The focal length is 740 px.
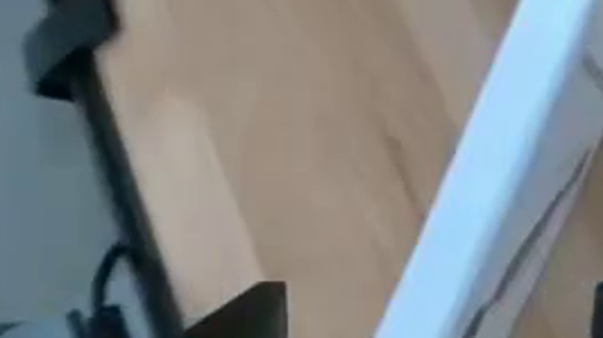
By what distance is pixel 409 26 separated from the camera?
259mm

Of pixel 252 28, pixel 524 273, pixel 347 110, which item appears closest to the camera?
pixel 524 273

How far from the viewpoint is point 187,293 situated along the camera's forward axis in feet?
1.000

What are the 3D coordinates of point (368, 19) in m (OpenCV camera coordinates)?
(0.025, -0.054, 0.269)

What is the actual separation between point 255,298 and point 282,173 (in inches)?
7.32

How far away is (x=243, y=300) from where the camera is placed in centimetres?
9.8

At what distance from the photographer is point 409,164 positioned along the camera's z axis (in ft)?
0.838

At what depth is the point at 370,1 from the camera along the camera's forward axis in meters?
0.269

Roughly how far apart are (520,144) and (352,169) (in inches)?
4.69

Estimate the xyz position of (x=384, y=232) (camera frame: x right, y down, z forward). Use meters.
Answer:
(0.030, 0.023, 0.259)

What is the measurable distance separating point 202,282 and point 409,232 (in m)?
0.093

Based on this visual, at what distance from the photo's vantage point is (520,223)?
171 millimetres

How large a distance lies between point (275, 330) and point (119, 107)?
256 millimetres

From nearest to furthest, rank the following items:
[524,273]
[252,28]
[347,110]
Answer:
[524,273], [347,110], [252,28]

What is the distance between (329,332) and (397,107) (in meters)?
0.085

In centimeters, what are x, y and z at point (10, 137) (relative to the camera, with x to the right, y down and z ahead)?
(-62.4, -6.7, 165.1)

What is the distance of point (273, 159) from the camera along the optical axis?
287 millimetres

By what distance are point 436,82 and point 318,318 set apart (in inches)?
3.76

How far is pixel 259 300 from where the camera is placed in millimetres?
98

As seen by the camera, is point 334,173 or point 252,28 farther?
point 252,28

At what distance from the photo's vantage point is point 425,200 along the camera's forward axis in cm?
25.1

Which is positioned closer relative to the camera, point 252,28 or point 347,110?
point 347,110
